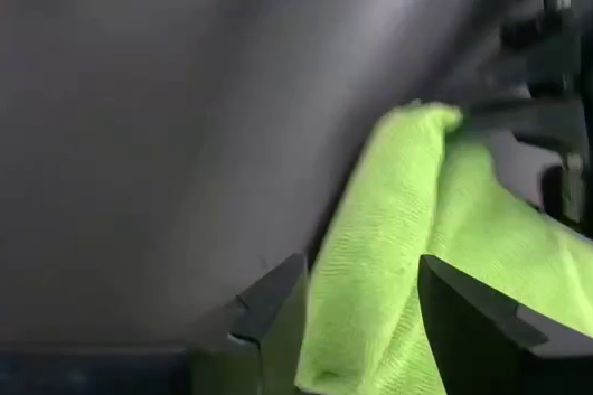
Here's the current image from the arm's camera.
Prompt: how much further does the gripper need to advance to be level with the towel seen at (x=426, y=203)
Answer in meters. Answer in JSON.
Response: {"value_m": 0.067}

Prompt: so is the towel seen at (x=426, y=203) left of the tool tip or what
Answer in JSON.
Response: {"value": false}

